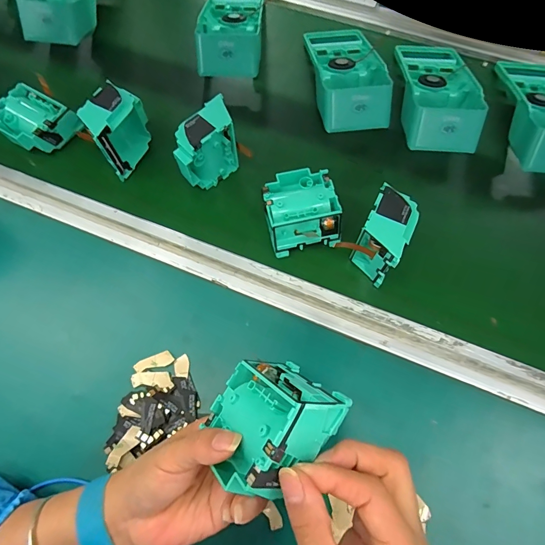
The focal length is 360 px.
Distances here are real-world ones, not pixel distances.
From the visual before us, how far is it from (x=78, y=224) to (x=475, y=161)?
47.0 centimetres

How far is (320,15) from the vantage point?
1.745 feet

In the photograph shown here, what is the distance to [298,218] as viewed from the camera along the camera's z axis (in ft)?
1.192

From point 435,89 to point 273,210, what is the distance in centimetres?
27.8

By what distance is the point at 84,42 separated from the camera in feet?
1.676

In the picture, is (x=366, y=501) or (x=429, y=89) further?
(x=429, y=89)

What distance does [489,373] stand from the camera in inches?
13.31

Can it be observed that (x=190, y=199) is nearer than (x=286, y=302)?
No

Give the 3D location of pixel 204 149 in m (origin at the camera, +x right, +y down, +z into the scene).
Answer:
(-0.071, -0.129, 0.375)

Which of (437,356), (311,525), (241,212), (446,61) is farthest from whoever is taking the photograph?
(446,61)

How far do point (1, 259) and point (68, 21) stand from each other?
319 millimetres

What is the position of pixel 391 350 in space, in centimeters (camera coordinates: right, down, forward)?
(11.4, 7.5, 34.6)

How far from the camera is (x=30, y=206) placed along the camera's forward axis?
40.8 cm

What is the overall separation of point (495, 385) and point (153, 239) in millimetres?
369

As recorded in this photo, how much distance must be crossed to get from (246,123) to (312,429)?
0.386 metres

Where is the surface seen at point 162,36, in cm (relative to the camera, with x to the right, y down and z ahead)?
(-17.2, -36.9, 56.1)

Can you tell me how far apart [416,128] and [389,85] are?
2.25 inches

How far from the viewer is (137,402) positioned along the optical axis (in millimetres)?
326

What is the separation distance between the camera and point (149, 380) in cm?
33.6

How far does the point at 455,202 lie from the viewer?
0.422 m

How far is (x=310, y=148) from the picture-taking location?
458 millimetres

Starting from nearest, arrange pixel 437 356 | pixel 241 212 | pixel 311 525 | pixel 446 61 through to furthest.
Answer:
1. pixel 311 525
2. pixel 437 356
3. pixel 241 212
4. pixel 446 61

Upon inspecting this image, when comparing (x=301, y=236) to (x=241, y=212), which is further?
(x=241, y=212)
